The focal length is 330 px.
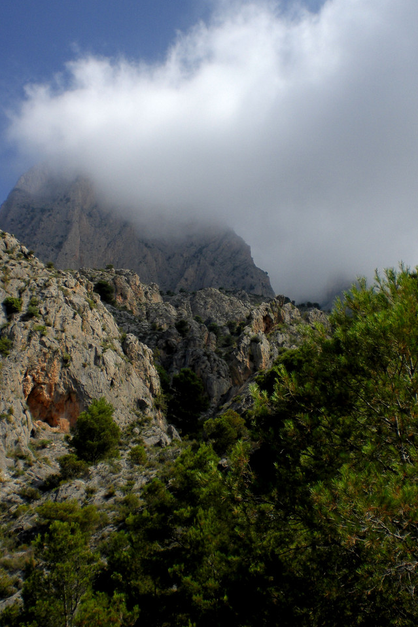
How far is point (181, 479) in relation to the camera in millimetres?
15154

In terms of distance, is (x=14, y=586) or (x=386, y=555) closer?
(x=386, y=555)

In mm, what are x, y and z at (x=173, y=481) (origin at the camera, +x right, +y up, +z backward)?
(-1828, -8676, -16908)

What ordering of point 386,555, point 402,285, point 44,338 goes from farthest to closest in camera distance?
point 44,338
point 402,285
point 386,555

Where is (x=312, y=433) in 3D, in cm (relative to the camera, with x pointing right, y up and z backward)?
(214, -250, -682)

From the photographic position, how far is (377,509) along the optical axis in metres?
4.36

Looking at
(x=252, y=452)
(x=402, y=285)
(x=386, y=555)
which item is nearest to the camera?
(x=386, y=555)

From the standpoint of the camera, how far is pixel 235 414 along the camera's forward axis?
31017mm

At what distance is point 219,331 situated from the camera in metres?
67.1

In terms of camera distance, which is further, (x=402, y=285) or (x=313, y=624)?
(x=402, y=285)

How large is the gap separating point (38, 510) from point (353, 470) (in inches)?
798

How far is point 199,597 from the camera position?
937 cm

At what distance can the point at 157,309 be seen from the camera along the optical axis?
2610 inches

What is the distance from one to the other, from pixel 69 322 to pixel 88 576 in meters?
27.6

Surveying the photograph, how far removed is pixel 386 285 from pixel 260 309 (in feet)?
172

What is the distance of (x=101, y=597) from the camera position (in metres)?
10.5

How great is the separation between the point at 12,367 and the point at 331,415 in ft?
98.3

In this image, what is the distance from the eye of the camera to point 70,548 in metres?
13.0

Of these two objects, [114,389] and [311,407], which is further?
[114,389]

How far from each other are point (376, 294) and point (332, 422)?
3.06 metres

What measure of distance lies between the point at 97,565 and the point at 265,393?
460 inches

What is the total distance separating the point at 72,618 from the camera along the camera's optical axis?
1087 cm

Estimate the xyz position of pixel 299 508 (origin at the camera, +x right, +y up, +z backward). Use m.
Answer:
(1.63, -3.50, -5.88)
